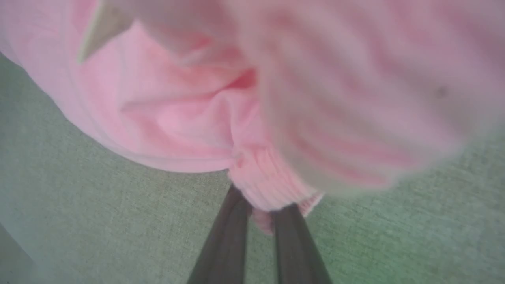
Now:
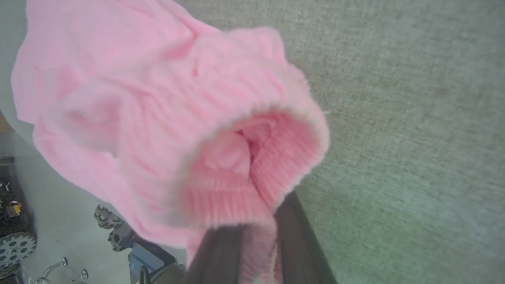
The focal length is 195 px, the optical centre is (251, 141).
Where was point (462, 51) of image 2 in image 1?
[387, 245]
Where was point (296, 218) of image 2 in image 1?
moved
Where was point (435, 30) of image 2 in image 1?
[365, 221]
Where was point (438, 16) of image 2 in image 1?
[368, 209]
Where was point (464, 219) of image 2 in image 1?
out of view
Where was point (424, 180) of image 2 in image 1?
out of view
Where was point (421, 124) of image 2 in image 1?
out of view
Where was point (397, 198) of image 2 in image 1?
out of view
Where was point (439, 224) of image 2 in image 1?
out of view
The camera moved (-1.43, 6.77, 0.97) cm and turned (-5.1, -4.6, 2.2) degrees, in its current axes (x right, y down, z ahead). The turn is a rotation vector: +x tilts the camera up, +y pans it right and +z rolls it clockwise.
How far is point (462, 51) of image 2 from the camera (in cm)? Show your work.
Match in image 1: (387, 245)
Lens distortion: too large to triangulate
Depth ≈ 6.8 cm
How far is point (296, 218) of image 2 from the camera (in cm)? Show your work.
Match in image 1: it moved, so can't triangulate
Depth ≈ 6.7 cm
